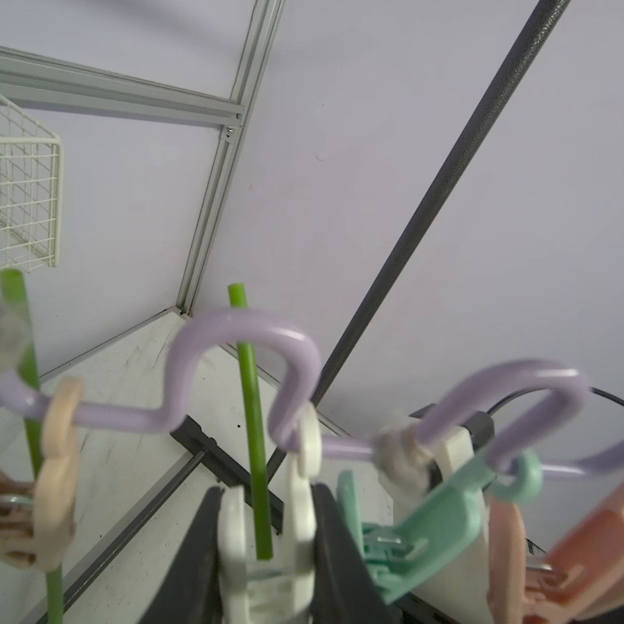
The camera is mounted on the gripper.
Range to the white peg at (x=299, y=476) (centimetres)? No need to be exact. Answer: I'd say 9 cm.
